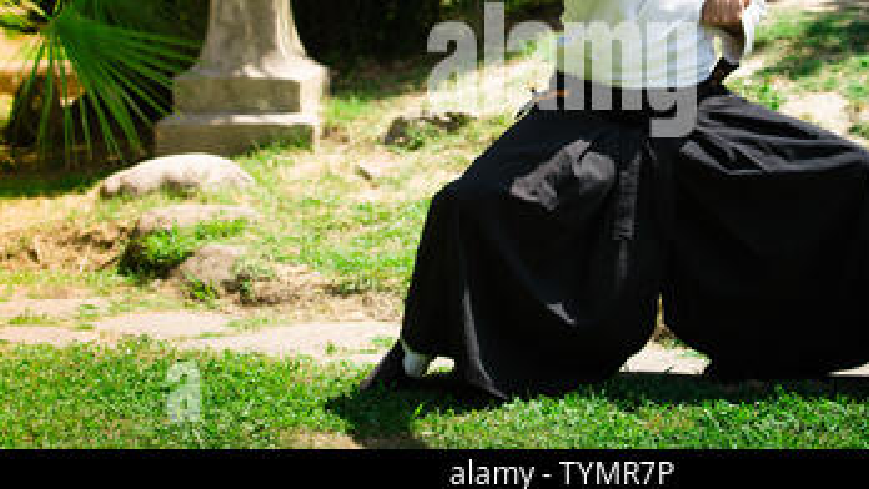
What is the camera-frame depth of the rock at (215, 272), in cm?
1096.1
